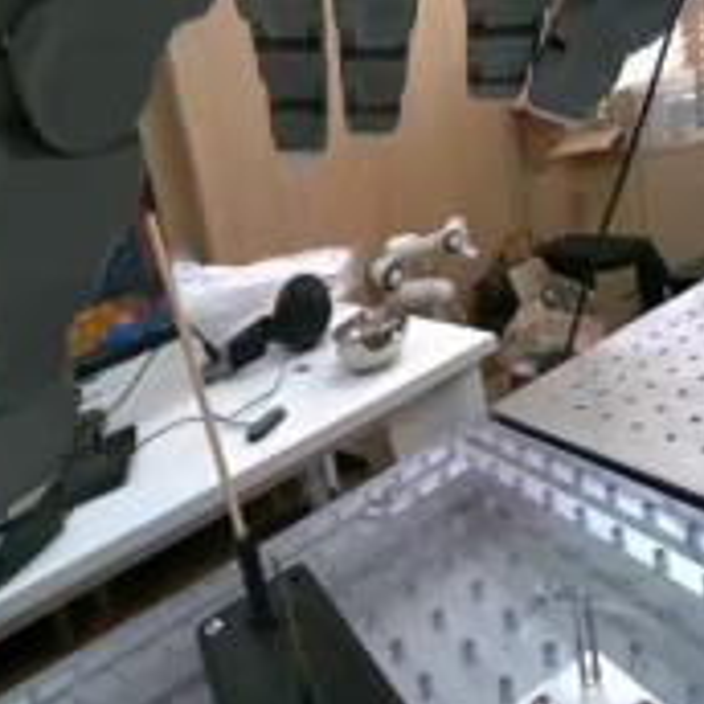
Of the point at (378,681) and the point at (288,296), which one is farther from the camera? The point at (288,296)
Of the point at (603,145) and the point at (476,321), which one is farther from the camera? The point at (476,321)
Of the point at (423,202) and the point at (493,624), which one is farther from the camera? The point at (423,202)
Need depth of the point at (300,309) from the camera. Around 100.8 centimeters
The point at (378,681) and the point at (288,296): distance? Around 79.5 centimeters
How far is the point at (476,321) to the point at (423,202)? Around 61.9 centimeters
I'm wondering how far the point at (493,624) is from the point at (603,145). Around 281.3 centimeters
